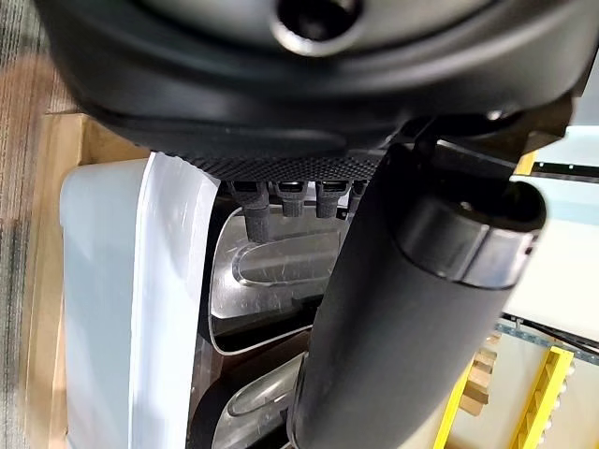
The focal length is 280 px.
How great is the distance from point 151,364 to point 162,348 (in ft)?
0.04

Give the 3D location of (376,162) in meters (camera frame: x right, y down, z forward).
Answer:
(0.017, -0.020, 0.077)

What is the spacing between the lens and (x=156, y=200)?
0.15 metres

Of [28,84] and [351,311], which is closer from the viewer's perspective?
[351,311]

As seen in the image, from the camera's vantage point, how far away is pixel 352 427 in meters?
0.08

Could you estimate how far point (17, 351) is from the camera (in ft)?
1.49

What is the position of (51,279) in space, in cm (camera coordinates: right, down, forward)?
(-43.3, 7.0, 46.6)

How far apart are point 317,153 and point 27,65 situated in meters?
0.57

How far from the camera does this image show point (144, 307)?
0.15m

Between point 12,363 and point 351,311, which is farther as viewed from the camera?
point 12,363

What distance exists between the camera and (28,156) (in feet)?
1.36

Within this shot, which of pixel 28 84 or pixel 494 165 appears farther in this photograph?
pixel 28 84

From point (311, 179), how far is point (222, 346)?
0.20 meters

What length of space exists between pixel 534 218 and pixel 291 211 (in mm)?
138

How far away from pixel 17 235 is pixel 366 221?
588 millimetres

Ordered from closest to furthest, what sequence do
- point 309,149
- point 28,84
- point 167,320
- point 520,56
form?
point 520,56 < point 309,149 < point 167,320 < point 28,84

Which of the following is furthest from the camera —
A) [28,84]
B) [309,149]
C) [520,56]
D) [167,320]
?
[28,84]

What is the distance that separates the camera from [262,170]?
0.09 metres

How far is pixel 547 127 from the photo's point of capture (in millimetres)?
49

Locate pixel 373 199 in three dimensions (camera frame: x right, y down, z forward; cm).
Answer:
(1.3, -0.8, 6.1)

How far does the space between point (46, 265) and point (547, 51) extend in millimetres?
630

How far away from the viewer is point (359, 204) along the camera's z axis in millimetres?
68

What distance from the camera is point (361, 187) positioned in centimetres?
13.0
